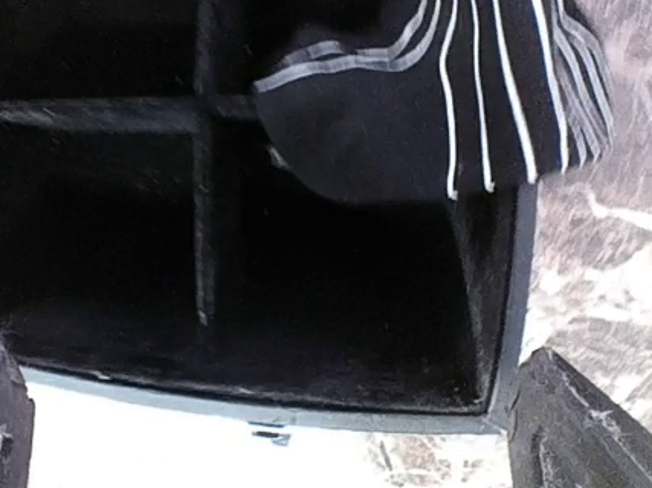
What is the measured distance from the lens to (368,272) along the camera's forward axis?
7.33 inches

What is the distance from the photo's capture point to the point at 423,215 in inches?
7.61

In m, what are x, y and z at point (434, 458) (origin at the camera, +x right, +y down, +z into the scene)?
(0.048, 0.092, 0.209)

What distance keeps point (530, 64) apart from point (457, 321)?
7.7 cm

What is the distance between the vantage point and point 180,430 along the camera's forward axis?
21.2 cm

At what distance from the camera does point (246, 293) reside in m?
0.173

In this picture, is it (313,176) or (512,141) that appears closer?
(512,141)

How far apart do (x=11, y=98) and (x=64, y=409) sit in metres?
0.142

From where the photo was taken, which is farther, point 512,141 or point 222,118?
point 222,118

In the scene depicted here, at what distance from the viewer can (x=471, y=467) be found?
0.687 ft

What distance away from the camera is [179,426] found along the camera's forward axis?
212 mm

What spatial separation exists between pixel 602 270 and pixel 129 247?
0.628 ft

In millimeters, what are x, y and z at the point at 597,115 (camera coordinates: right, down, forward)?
(84, -37, 142)

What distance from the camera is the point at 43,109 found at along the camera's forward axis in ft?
0.471

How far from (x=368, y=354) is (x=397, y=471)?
0.301 ft

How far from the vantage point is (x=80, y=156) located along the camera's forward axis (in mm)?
189

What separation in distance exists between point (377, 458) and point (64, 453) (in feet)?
0.480

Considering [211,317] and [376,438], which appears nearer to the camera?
[211,317]

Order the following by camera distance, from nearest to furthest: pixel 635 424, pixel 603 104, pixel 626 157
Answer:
pixel 635 424 < pixel 603 104 < pixel 626 157

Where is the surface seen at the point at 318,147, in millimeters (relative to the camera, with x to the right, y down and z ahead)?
(-2, -27, 142)

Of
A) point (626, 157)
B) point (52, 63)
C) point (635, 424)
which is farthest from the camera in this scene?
point (626, 157)

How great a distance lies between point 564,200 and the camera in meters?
0.195

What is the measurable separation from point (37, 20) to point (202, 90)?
3.15 inches
